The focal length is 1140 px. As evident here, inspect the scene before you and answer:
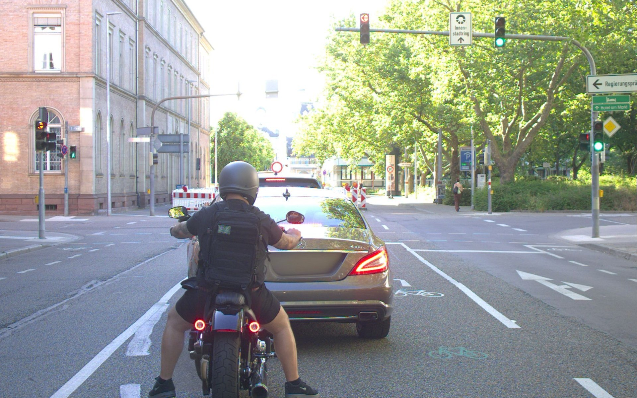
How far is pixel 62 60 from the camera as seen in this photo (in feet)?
159

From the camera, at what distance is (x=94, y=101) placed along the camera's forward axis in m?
48.3

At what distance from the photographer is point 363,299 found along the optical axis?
967cm

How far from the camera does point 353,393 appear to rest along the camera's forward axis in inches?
321

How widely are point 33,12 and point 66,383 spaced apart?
137ft

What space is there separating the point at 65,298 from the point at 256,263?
27.8 ft

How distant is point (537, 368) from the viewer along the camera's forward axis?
9.35m

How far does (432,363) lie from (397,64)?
61359 mm

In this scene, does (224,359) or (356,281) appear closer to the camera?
(224,359)

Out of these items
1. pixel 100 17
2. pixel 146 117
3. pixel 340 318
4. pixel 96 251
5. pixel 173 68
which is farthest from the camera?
pixel 173 68

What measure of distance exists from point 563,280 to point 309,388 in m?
10.8

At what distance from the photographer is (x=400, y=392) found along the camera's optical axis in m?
8.19

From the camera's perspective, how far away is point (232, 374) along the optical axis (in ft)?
22.0

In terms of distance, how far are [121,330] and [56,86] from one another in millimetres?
38096

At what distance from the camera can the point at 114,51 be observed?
51355 mm

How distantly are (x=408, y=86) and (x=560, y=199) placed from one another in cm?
1937

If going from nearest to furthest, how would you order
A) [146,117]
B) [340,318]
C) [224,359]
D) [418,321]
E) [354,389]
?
1. [224,359]
2. [354,389]
3. [340,318]
4. [418,321]
5. [146,117]

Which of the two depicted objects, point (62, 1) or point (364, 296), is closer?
point (364, 296)

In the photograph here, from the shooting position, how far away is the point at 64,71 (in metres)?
48.3

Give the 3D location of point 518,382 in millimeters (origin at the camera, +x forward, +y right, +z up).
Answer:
(8730, 1549, -1432)

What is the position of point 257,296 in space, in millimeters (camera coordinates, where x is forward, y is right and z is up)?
(7206, -375, -637)

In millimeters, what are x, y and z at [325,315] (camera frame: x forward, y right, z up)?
(9604, 75, -1015)

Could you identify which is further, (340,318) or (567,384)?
(340,318)
